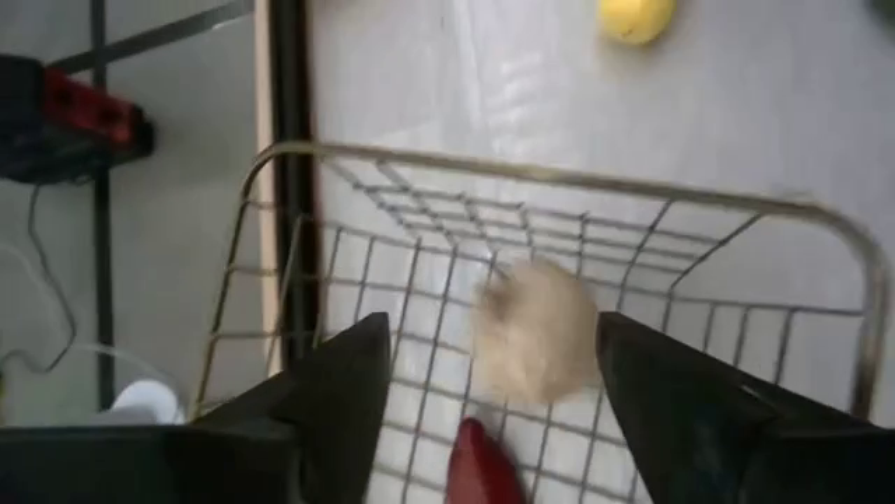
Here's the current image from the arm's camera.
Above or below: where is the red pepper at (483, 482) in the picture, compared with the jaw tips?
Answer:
below
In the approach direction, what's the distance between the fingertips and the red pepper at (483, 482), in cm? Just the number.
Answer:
9.4
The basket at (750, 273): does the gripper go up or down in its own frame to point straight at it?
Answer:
down
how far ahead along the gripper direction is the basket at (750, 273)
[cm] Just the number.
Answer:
12.9
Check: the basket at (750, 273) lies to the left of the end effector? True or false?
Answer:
false
